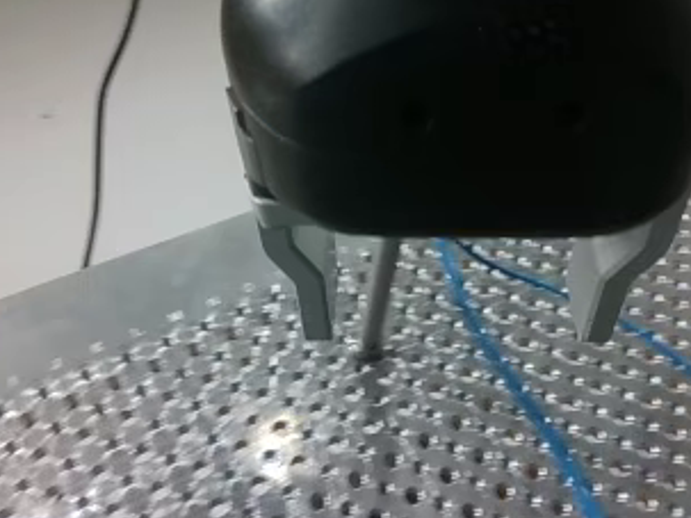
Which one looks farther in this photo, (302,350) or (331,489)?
(302,350)

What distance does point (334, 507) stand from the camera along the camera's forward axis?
32.1cm

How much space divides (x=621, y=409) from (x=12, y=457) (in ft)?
0.98

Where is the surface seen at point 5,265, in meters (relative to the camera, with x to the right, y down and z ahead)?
(-0.182, 0.004, 0.393)

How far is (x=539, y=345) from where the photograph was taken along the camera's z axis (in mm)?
377

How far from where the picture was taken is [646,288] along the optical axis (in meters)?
0.40

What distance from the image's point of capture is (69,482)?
1.059ft

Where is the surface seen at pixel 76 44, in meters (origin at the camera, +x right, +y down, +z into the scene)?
(-0.181, -0.145, 0.495)

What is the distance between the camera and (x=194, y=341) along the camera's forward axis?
36.7cm

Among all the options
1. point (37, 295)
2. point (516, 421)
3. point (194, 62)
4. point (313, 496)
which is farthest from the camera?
point (194, 62)

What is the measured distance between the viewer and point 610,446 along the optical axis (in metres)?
0.34

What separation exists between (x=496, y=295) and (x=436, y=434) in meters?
0.09

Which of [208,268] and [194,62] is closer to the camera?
[208,268]

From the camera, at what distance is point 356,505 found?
32.2cm

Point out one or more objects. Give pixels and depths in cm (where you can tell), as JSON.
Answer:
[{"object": "blue cable", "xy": [507, 377]}, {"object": "upright post", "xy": [377, 300], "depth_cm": 32.4}, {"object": "table", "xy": [201, 446], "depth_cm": 33.5}]

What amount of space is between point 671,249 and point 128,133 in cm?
34.9

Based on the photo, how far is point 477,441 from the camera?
13.51 inches

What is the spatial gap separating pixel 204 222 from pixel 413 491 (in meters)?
0.20
